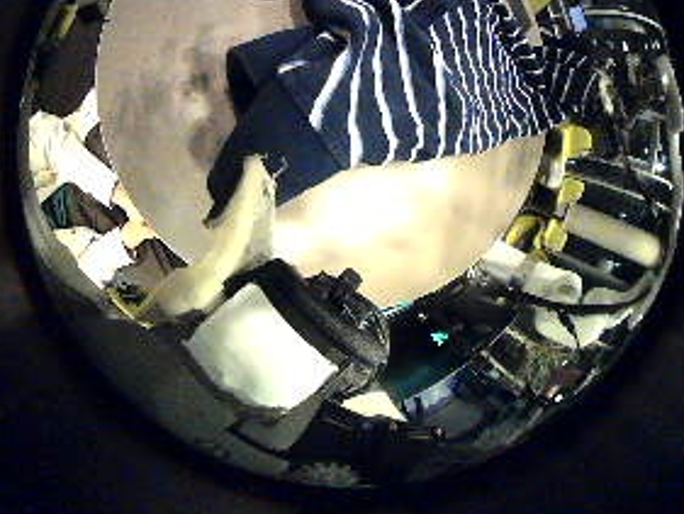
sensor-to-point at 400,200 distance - 190 mm.
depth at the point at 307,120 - 67 mm.
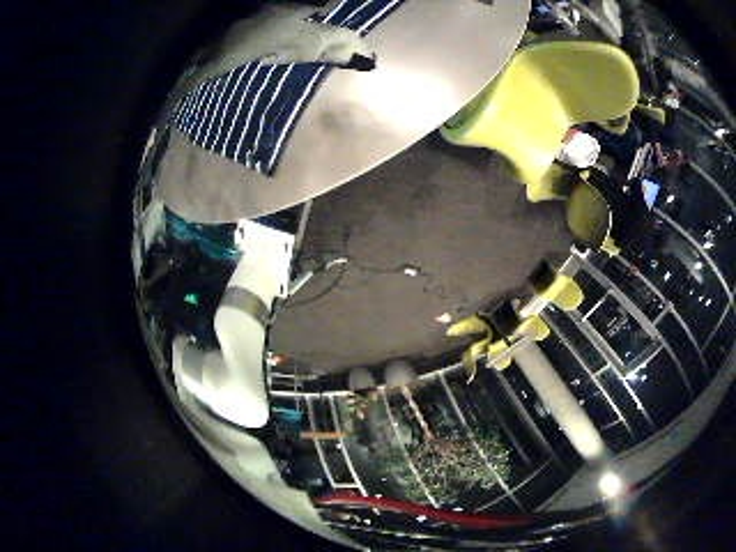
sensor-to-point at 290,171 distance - 178 mm.
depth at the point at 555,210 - 1792 mm.
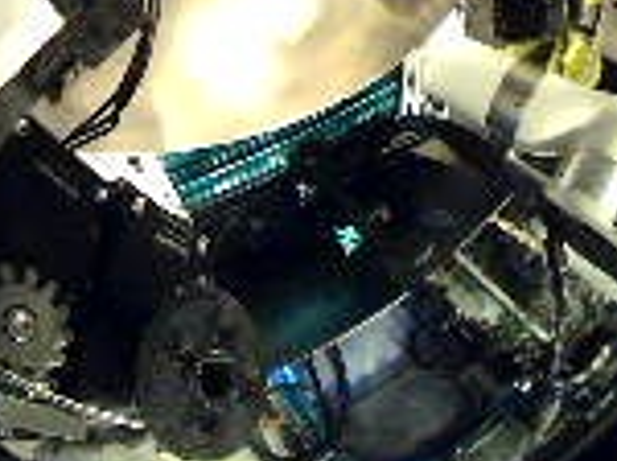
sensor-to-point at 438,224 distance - 405 mm.
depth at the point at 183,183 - 331 mm.
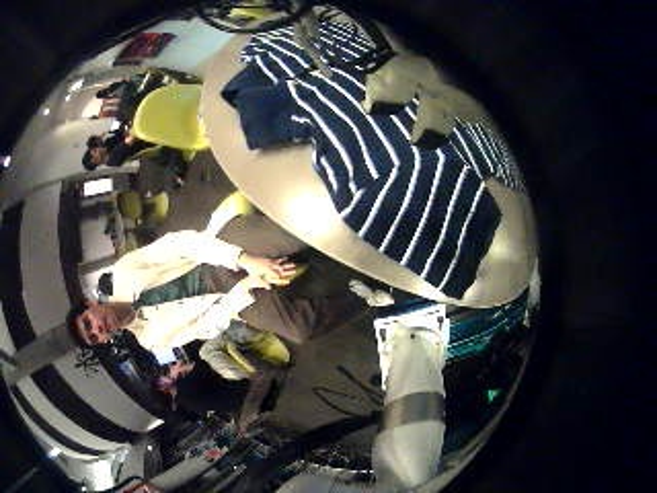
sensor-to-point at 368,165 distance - 126 mm.
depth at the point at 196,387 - 893 mm.
